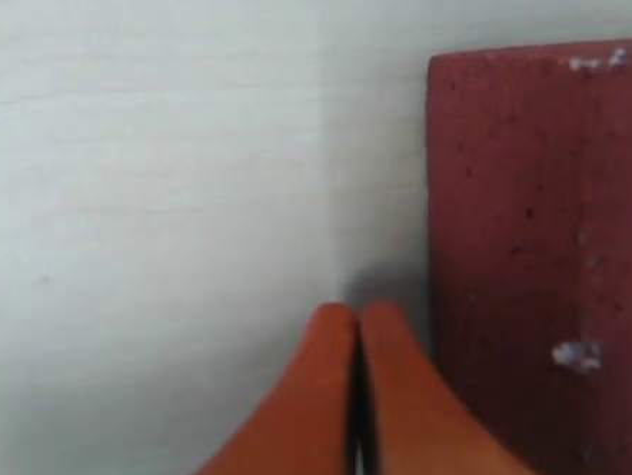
<question>Give me the range from the camera to the point at x=453, y=428. A rough figure will do.</question>
<answer>8 cm.</answer>
<question>Please report the distance between the lens and the point at x=349, y=192. A rough figure will do.</question>
<answer>13 cm.</answer>
<question>Kindly provide the distance between the point at x=349, y=192 and the point at x=293, y=100. A rough figure will do.</question>
<answer>2 cm.</answer>
<question>How far into the scene is the point at x=213, y=90, counting from the camera? A rough figure will do.</question>
<answer>12 cm.</answer>
<question>The point at x=158, y=425 and the point at x=56, y=404: distance? A rough figure will do.</question>
<answer>2 cm.</answer>
<question>depth from camera for the point at x=56, y=404
A rough figure will do.</question>
<answer>13 cm.</answer>
